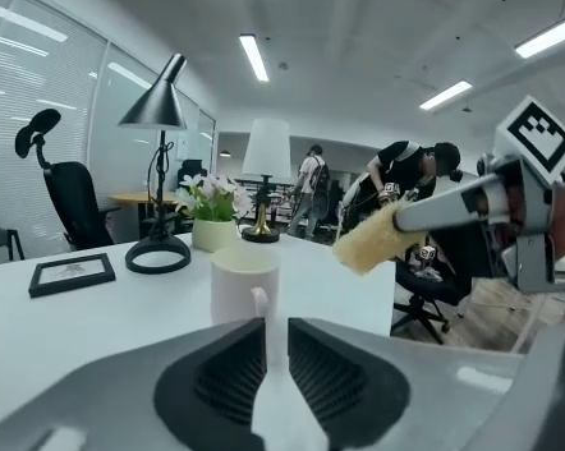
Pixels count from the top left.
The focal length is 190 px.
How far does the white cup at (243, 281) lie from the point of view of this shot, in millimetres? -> 180mm
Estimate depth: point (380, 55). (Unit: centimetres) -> 243.4cm
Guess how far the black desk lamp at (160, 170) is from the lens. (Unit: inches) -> 16.6in
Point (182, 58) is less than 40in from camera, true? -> yes
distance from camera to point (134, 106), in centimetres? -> 26.9cm
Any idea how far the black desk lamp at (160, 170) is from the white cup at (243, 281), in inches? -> 16.1in
